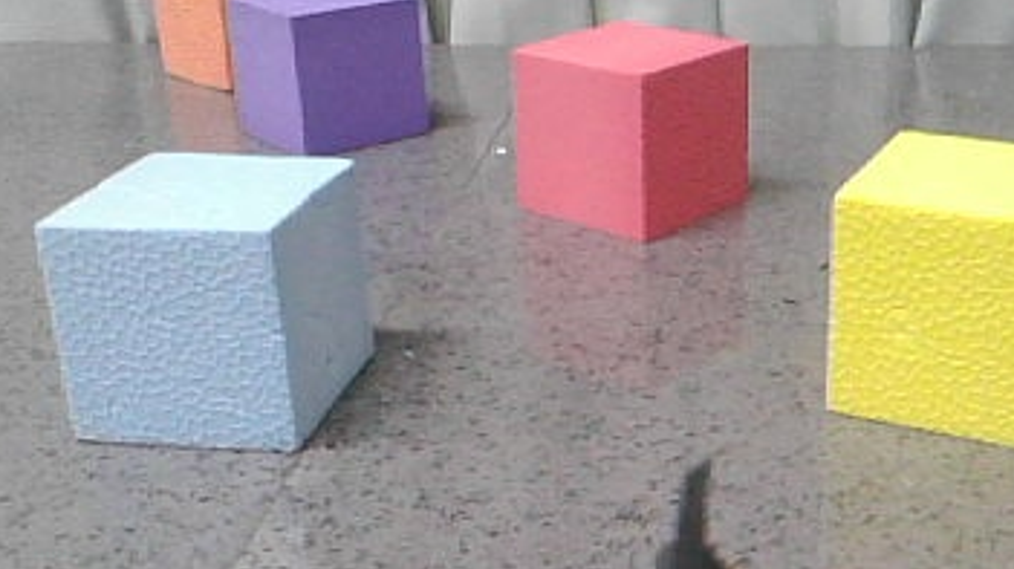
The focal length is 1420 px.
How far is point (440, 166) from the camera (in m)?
0.574
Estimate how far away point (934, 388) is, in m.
0.353
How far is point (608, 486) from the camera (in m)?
0.337
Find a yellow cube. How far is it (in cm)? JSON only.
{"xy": [975, 246], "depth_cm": 33.5}
